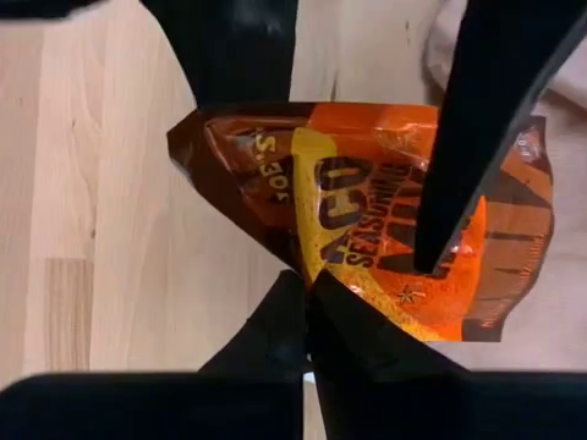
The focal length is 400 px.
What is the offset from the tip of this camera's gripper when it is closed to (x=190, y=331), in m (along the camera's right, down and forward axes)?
(-0.057, 0.040, 0.092)

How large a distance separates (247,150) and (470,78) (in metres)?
0.05

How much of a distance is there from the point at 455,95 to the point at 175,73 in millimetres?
183

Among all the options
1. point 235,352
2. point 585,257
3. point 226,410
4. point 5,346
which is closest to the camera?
point 226,410

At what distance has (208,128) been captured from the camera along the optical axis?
8.7 centimetres

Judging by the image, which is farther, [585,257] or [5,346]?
[5,346]

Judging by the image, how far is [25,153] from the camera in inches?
9.10

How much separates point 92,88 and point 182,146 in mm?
174

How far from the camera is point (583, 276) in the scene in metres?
0.17

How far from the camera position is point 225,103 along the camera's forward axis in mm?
92

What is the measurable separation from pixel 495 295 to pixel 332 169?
0.06 metres

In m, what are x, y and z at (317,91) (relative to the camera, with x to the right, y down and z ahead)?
(0.011, -0.065, 0.199)

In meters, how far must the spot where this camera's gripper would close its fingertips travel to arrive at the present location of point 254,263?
0.09

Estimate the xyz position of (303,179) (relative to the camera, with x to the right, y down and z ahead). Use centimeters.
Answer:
(0.2, -0.9, 9.0)

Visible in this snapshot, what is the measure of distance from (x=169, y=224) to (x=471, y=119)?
17.1 cm

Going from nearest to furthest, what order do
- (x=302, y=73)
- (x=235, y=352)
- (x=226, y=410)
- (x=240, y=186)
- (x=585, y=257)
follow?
(x=226, y=410), (x=235, y=352), (x=240, y=186), (x=585, y=257), (x=302, y=73)

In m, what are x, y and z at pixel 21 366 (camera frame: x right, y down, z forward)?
(-0.161, 0.086, 0.220)

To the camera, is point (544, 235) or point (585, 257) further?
point (585, 257)

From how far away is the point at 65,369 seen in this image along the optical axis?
8.43 inches

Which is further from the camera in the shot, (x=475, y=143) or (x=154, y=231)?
(x=154, y=231)

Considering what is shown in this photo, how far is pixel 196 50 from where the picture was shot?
90mm

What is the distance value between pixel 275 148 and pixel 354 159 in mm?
18

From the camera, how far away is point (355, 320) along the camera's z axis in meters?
0.07

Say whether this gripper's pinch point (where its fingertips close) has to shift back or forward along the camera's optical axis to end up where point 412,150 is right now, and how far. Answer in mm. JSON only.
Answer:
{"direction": "back", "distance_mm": 21}

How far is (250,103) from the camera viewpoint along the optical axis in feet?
0.30

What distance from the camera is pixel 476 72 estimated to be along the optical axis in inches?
2.56

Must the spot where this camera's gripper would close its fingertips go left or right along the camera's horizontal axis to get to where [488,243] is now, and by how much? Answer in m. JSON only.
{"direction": "right", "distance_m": 0.045}
